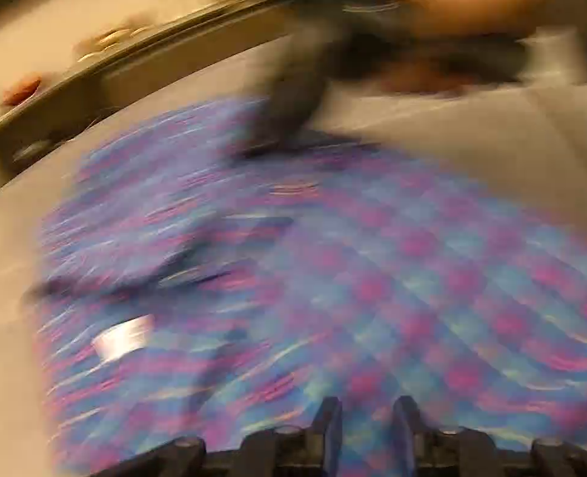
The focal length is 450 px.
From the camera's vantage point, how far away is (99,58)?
1508mm

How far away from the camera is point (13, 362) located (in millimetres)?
271

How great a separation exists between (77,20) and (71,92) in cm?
34.8

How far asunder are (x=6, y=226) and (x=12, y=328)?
220 millimetres

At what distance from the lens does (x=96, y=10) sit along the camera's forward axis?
1607mm

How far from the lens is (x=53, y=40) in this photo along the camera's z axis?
1.561 metres

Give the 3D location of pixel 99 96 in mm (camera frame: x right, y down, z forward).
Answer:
(-748, -554, 1559)

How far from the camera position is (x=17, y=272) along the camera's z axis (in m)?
0.365

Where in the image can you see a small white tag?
(123, 338)

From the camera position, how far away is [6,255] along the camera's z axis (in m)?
0.402

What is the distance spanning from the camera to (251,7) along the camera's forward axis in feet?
5.382

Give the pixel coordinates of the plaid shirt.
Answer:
(338,297)

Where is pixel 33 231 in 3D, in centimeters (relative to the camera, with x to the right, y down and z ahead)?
(-27.5, -1.8, 42.2)

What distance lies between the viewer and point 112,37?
1636mm
